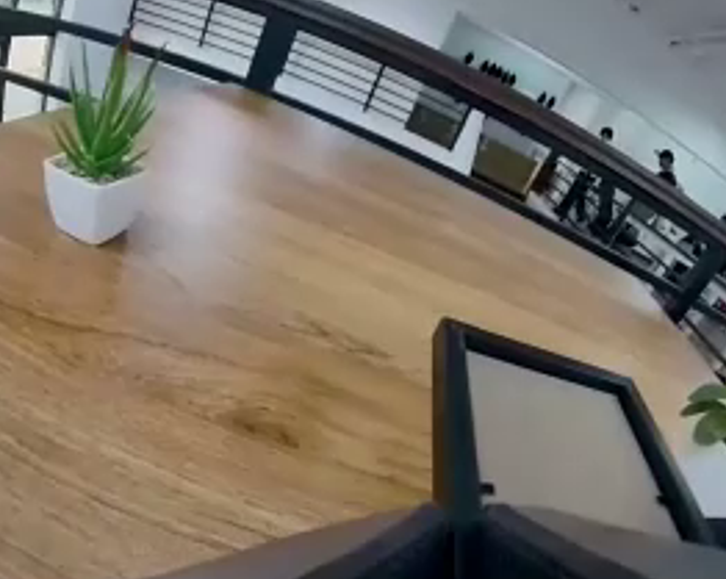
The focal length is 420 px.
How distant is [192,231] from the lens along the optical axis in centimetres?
32.4

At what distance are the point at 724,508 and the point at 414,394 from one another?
9.56 inches

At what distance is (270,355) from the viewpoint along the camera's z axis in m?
0.246

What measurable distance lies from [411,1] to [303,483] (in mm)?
6151

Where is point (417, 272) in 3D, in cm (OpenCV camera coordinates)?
(5.3, -1.7, 41.1)

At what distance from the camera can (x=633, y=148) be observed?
193.92 inches

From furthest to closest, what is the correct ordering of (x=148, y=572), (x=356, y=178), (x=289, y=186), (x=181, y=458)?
(x=356, y=178) > (x=289, y=186) > (x=181, y=458) > (x=148, y=572)

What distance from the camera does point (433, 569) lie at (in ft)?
0.305

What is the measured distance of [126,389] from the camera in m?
0.192

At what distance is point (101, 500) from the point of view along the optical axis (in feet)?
0.477

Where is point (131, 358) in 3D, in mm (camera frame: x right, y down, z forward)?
(-119, 34, 208)

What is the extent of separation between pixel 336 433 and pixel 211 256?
166mm

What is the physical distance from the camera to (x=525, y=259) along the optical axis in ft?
1.947

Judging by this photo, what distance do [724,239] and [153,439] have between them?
123.8 centimetres

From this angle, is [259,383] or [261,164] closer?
[259,383]

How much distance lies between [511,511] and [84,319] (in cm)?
22.8

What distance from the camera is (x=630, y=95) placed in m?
4.594

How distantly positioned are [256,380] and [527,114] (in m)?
0.845

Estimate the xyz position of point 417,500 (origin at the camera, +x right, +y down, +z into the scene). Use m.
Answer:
(0.024, 0.105, 0.192)

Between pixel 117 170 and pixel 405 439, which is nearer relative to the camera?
pixel 405 439

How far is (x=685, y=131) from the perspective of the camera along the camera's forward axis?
4.478 m

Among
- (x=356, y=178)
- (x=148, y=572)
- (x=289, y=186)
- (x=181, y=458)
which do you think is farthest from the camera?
(x=356, y=178)

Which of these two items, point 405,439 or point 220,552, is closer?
point 220,552
